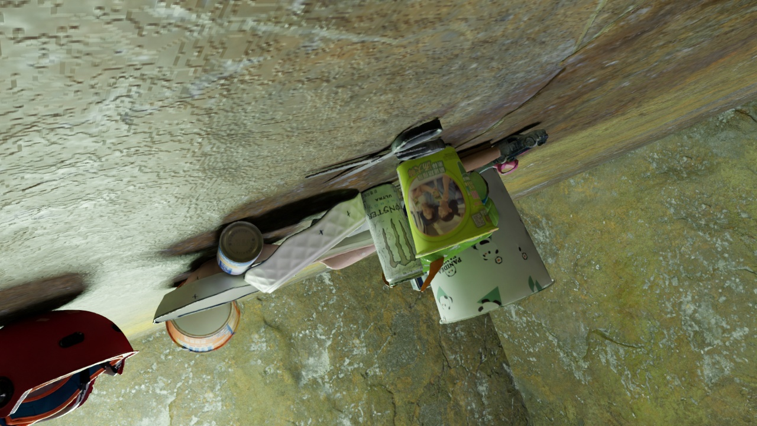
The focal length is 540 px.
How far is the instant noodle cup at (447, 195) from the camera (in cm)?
70.0
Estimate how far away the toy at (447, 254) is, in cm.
87.8
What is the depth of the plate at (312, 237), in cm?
77.8
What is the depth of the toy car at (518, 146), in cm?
81.0
